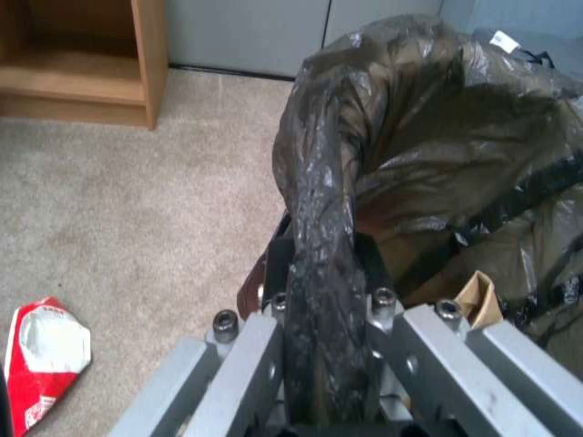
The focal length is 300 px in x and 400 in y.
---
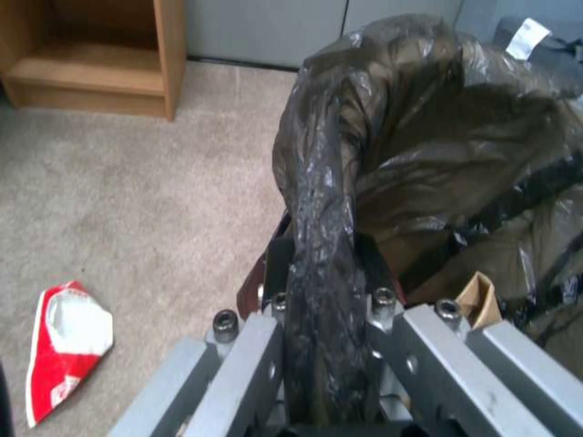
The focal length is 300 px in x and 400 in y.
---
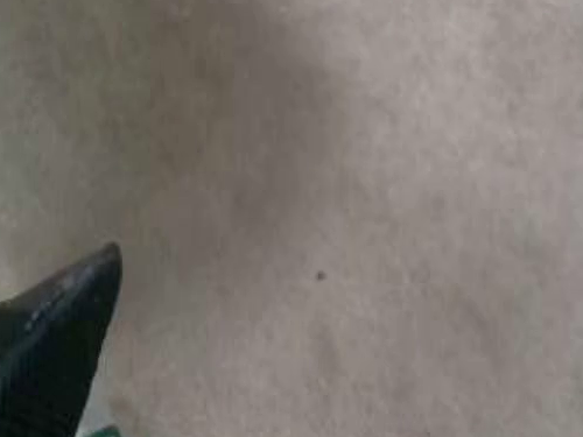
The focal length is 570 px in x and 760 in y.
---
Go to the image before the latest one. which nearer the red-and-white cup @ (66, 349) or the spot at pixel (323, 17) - the red-and-white cup @ (66, 349)
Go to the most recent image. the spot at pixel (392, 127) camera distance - 482mm
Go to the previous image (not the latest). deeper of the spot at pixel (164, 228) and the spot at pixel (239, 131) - the spot at pixel (239, 131)
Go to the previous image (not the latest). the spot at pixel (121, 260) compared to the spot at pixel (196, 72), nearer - the spot at pixel (121, 260)
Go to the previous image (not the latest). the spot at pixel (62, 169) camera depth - 724mm
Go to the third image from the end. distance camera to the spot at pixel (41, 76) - 826mm
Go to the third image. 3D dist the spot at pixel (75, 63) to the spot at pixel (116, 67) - 30mm
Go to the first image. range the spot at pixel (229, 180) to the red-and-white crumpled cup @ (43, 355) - 490mm
